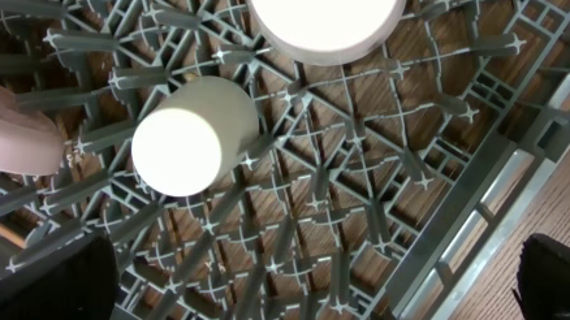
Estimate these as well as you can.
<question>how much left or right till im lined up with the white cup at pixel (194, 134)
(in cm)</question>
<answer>7.5 cm left or so.</answer>
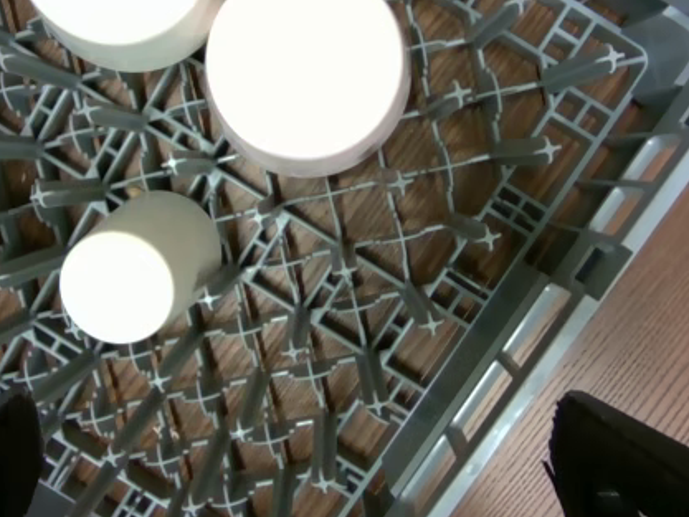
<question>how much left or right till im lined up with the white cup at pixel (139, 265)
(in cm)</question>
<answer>7.5 cm left or so.</answer>
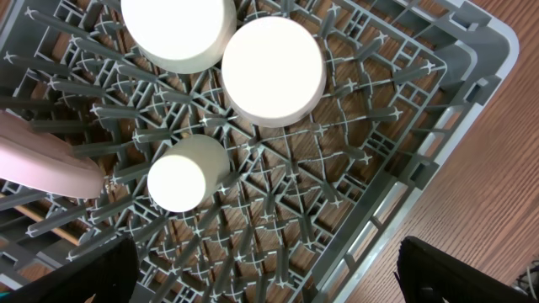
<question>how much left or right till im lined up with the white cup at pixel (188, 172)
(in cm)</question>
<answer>7.5 cm left or so.</answer>
